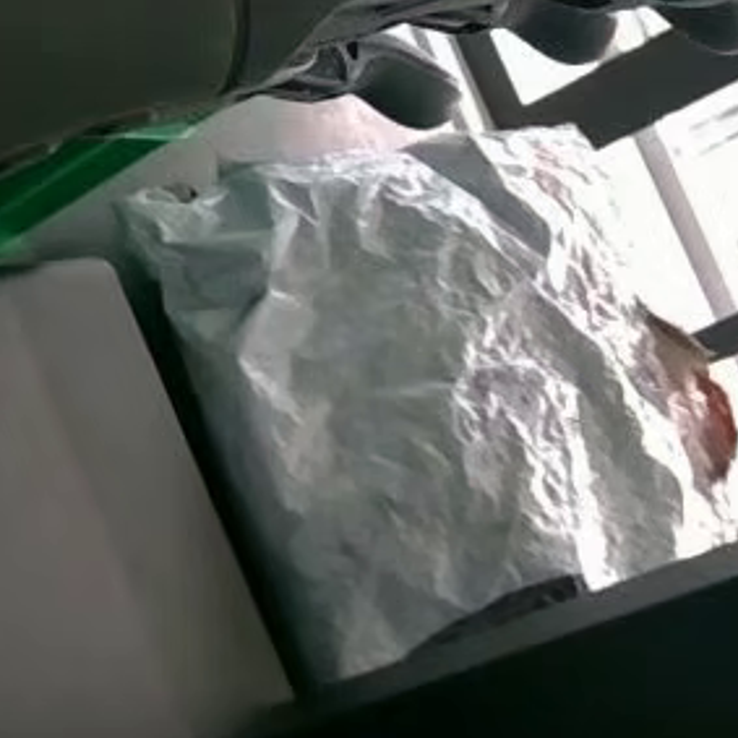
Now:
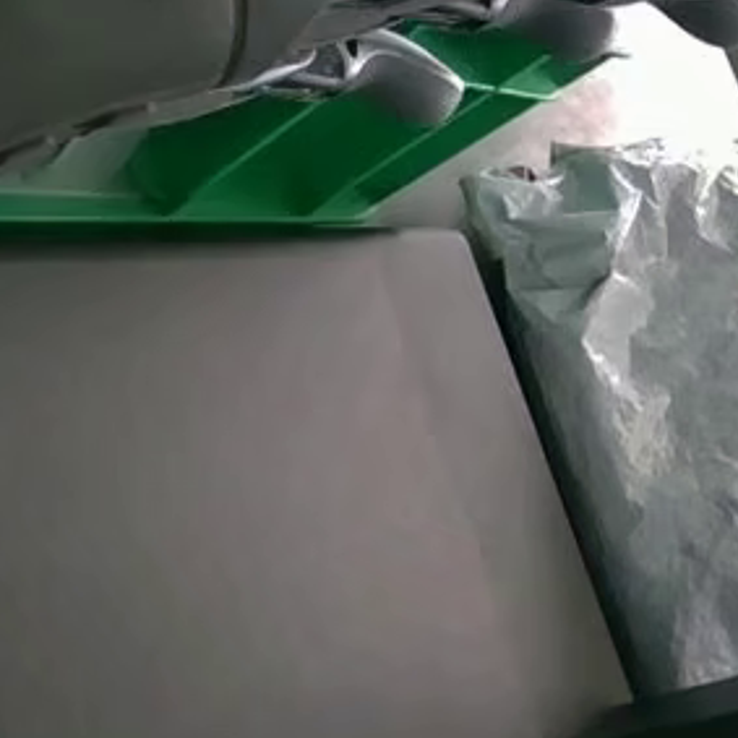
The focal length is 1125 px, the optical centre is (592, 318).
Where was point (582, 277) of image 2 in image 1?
[239, 296]
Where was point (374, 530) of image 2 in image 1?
[4, 570]
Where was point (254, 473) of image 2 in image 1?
out of view
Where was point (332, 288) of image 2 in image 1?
out of view
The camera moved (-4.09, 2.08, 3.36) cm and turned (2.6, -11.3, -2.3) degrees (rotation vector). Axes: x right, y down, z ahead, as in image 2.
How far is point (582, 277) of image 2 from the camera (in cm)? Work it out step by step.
In image 1: (239, 296)
Lens distortion: small
With the camera's turn undone = (239, 296) rotated by (-2.6, 11.3, 2.3) degrees = (471, 338)
Shift in x = 471 - 582 = -111 px
Pixels from centre = 471 - 592 = -121 px
Depth = (focal length · move right - pixels from centre · move ahead) / shift = (1125 · (-4.09) - (-121) · 3.36) / (-111) = (-4601.25 - (-406.56)) / (-111) = -4194.69 / (-111) = 37.8 cm
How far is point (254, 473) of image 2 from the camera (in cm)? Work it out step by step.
In image 1: out of view, so can't triangulate
Depth by eye ≈ 23.8 cm
